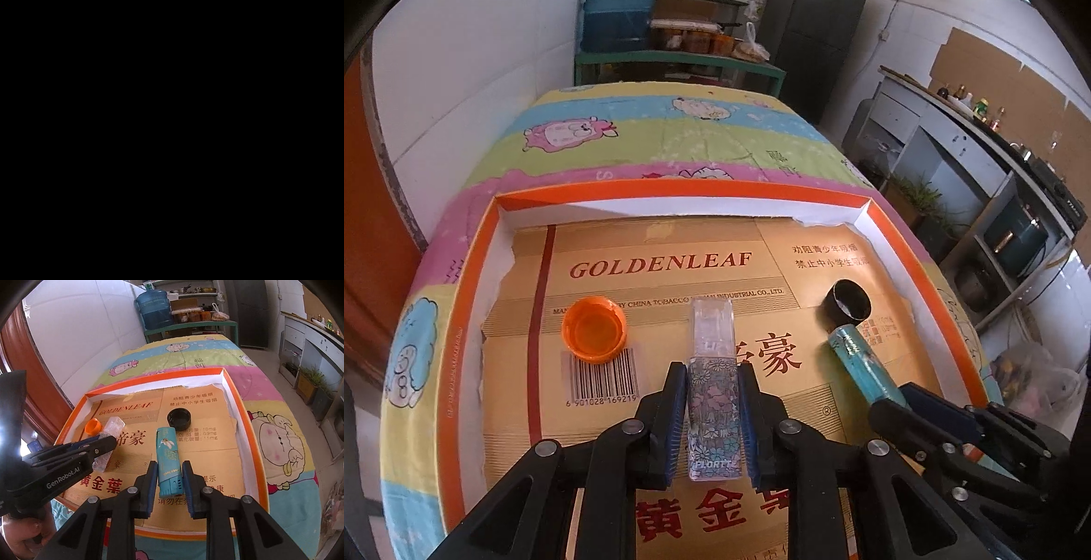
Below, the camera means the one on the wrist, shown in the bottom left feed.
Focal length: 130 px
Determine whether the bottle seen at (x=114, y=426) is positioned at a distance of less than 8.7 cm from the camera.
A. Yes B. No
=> B
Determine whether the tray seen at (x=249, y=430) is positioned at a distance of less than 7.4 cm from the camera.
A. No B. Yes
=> A
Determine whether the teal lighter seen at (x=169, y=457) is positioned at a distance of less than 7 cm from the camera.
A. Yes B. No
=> B
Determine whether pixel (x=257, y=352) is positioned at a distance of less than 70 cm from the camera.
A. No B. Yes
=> A
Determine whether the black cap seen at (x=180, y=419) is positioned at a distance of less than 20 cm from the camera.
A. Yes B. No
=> A
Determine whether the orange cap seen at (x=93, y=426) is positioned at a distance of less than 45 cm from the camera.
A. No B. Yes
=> B
